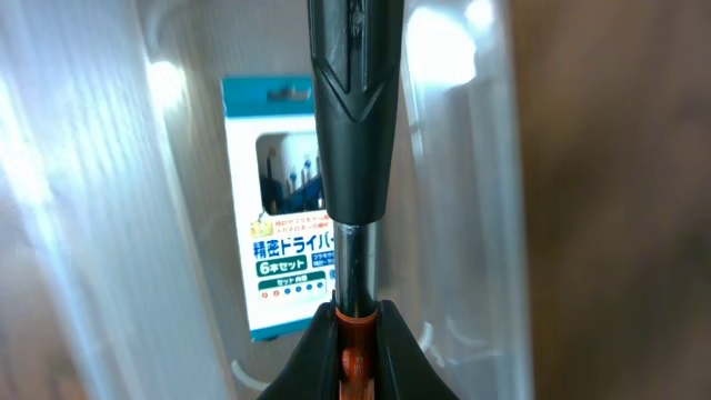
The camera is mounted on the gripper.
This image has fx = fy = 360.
distance from camera to the spot at 424,268? A rough figure will do.
0.26 m.
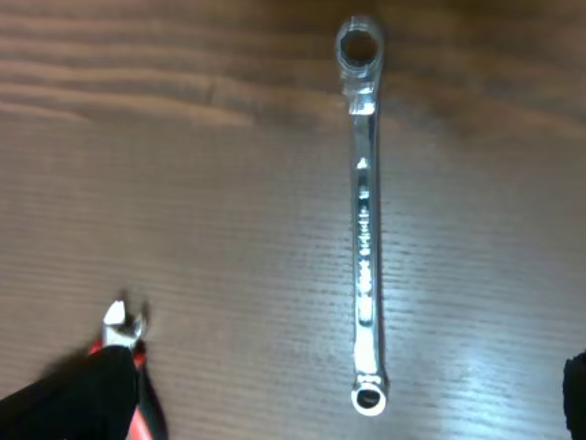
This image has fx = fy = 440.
distance from camera to the spot at 258,150? A rough figure will do.
0.19 m.
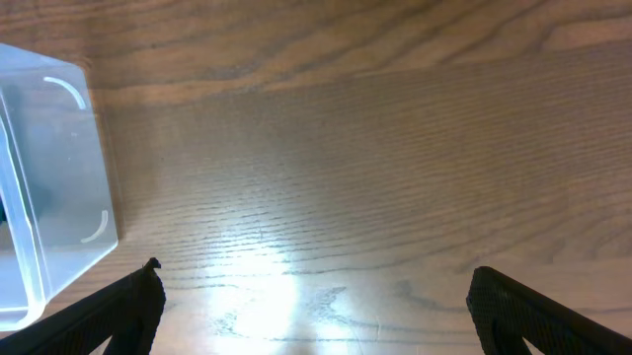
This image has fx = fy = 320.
distance from camera to the spot at 226,138? A rough figure will do.
0.27 m.
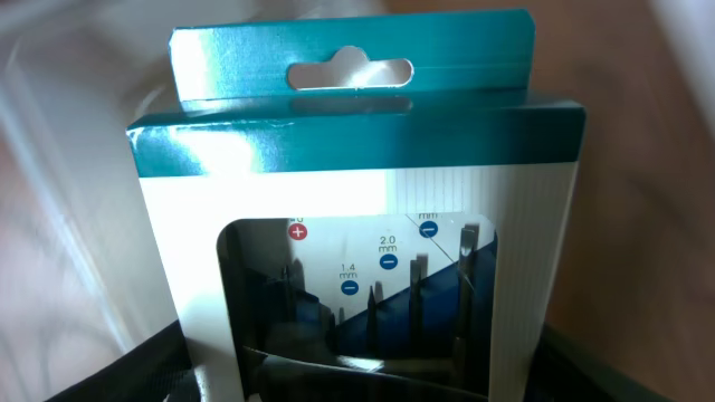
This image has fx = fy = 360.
distance from camera to the spot at 112,273? A rough figure will do.
0.27 m.
